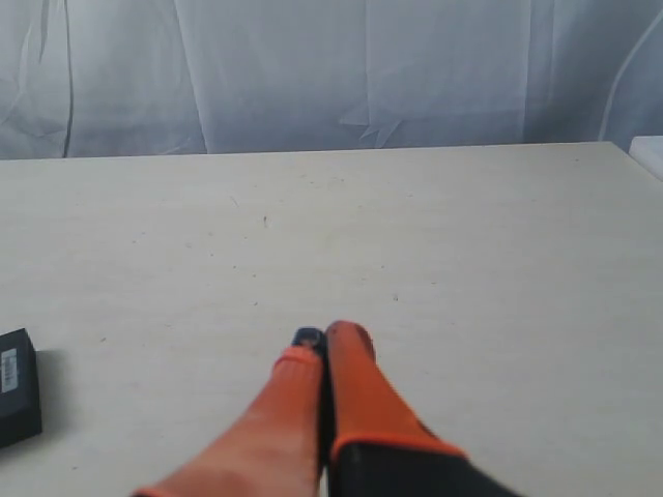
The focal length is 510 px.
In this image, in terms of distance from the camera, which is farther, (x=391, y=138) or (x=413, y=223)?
(x=391, y=138)

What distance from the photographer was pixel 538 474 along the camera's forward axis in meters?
0.29

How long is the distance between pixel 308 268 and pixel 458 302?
132 millimetres

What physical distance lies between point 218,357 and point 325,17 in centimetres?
47.1

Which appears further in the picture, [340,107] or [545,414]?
[340,107]

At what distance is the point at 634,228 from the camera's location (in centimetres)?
48.5

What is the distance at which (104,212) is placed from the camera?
0.55 meters

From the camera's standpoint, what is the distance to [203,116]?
73.7 centimetres

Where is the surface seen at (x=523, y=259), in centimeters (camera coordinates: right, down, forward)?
(17.0, 2.7, 45.2)

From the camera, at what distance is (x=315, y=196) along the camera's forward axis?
564 mm

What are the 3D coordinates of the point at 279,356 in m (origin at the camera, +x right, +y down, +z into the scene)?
(-0.036, 0.092, 0.365)

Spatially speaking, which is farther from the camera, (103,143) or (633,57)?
(103,143)

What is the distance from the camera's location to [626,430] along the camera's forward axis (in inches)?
12.06

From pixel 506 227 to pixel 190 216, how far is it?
1.049ft

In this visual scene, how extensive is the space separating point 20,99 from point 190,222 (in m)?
0.40

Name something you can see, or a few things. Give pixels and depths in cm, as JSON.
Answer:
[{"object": "box", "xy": [17, 385], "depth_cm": 31.8}]

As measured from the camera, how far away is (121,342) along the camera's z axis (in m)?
0.38

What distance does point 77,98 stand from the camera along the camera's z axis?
28.73 inches
